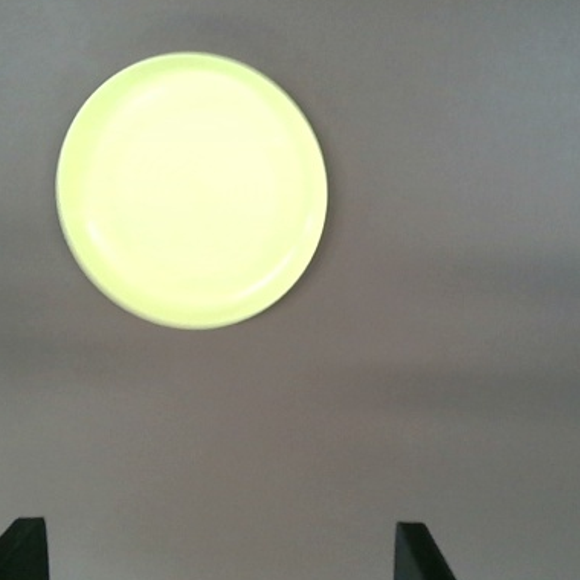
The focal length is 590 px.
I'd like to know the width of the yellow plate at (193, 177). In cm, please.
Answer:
18.4 centimetres
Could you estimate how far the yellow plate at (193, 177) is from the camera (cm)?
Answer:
40.9 centimetres
